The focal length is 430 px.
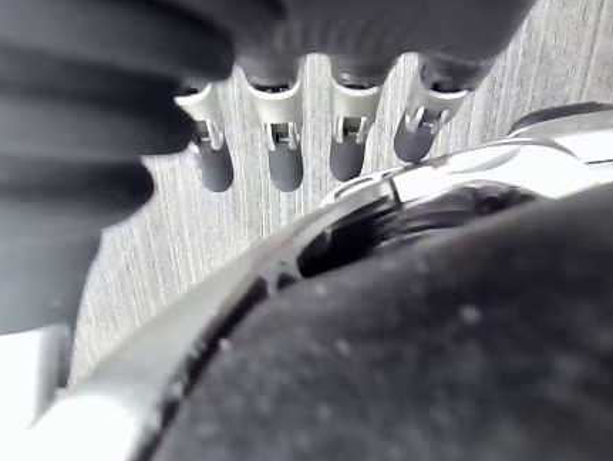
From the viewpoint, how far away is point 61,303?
0.085m

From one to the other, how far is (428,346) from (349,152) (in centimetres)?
15.2

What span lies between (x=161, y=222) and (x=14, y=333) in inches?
33.43

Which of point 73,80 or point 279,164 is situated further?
point 279,164

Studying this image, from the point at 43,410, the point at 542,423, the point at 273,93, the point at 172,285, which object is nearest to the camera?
the point at 542,423

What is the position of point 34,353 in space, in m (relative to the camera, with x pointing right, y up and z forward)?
(-0.059, -0.027, 0.087)

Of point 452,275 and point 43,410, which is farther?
point 43,410

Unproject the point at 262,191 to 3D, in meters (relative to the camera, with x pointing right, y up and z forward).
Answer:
(-0.078, 0.067, 0.756)

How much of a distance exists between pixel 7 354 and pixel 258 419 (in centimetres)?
7.7

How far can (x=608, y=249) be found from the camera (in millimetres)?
46

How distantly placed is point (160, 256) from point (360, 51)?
36.23 inches

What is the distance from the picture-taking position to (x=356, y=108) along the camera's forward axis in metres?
0.148

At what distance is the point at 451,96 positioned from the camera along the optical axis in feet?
0.430

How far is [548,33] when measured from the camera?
515 millimetres

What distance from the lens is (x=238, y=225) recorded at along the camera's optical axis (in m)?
0.804

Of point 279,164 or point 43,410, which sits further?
point 279,164

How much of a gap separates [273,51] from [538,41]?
21.46 inches

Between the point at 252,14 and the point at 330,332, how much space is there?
0.140 ft

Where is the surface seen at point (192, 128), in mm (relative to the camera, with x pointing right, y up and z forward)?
(-22, 19, 84)

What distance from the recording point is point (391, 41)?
7.2 centimetres

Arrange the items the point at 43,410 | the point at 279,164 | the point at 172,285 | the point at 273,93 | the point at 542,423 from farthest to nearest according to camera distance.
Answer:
1. the point at 172,285
2. the point at 279,164
3. the point at 273,93
4. the point at 43,410
5. the point at 542,423

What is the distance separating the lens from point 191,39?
2.14 inches

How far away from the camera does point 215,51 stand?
5.9 cm
